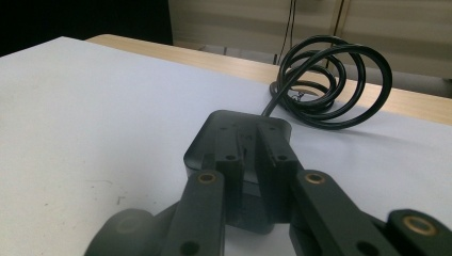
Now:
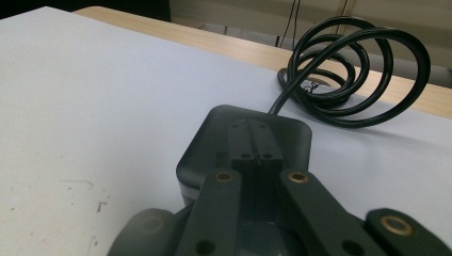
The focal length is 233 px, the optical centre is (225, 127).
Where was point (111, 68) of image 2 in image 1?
[123, 87]
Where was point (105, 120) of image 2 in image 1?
[119, 130]
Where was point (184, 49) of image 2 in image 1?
[187, 69]
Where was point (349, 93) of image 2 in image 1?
[330, 99]
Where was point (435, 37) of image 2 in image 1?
[424, 50]
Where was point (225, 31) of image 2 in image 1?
[224, 52]
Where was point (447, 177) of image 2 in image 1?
[416, 167]
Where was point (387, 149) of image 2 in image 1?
[365, 146]
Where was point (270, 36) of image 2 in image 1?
[268, 55]
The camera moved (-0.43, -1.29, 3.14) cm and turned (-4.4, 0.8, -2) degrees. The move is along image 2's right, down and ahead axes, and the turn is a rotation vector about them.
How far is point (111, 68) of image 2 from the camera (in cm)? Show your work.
In image 1: (123, 87)
Lens distortion: small
Without the rotation = (123, 87) rotated by (4.4, -0.8, 2) degrees = (119, 64)
Parallax in x = 119 − 111 = 8 px, too small to triangulate
Estimated depth ≈ 28.9 cm
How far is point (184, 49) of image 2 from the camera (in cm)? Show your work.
In image 1: (187, 69)
Lens distortion: small
Without the rotation = (187, 69) rotated by (4.4, -0.8, 2) degrees = (185, 48)
Parallax in x = 185 − 184 = 1 px, too small to triangulate
Estimated depth ≈ 32.4 cm
